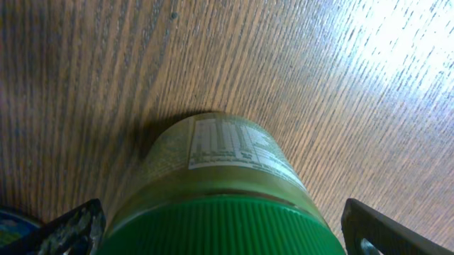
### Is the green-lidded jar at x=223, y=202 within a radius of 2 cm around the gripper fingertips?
no

